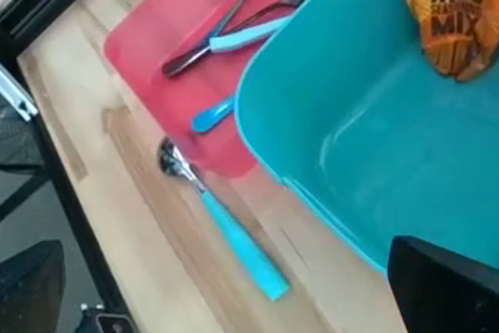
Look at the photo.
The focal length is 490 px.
Is the taco mix packet at pixel (458,0) right or left of the gripper's fingertips from this viewpoint?
Right.
what vertical direction in the picture gets the gripper away from the taco mix packet at pixel (458,0), down or up?
Down.
moving the gripper 100 millimeters forward: do the fingertips end up past the taco mix packet at pixel (458,0)?
No.
